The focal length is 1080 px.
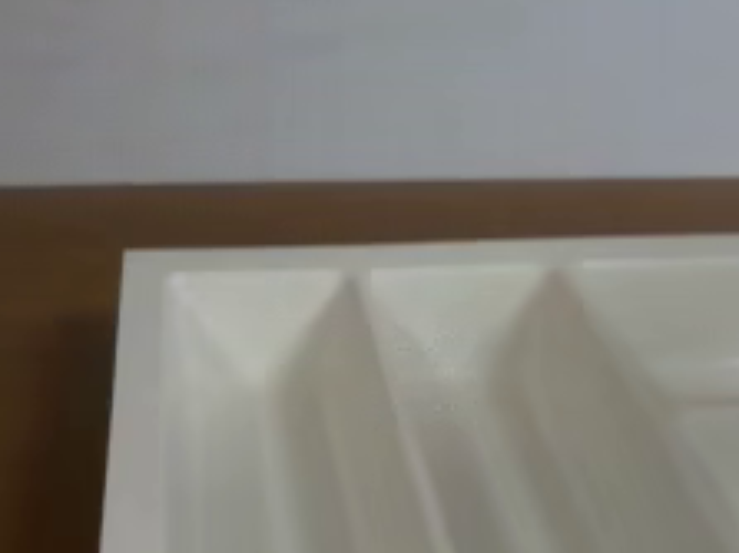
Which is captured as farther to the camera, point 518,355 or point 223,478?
point 518,355

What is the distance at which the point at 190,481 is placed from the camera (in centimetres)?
36.7

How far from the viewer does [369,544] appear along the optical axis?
0.348 meters

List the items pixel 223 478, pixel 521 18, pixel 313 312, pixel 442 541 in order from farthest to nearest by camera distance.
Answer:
pixel 521 18, pixel 313 312, pixel 223 478, pixel 442 541

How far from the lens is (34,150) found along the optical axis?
1.971 ft

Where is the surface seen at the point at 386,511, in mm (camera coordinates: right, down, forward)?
(5, 78, 352)

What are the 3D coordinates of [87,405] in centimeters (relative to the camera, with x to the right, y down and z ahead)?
(-11.2, 5.1, 41.4)

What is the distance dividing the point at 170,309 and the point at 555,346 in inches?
5.75

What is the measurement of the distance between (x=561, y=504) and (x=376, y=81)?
1.004 feet

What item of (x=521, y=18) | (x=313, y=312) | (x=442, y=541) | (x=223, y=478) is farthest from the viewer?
(x=521, y=18)

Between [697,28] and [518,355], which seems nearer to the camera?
[518,355]

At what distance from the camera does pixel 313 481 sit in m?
0.383

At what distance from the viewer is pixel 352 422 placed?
402 mm

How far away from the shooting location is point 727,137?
64.8 centimetres

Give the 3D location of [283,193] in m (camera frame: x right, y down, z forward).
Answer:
(-0.050, -0.045, 0.609)

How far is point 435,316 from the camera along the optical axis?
0.427 m

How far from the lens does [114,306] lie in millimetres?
485

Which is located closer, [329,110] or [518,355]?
[518,355]

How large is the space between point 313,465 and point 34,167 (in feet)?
0.991

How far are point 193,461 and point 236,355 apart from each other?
58 millimetres

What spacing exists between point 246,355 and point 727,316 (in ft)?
0.634

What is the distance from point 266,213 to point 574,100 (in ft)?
0.610

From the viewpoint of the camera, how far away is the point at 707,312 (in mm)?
444
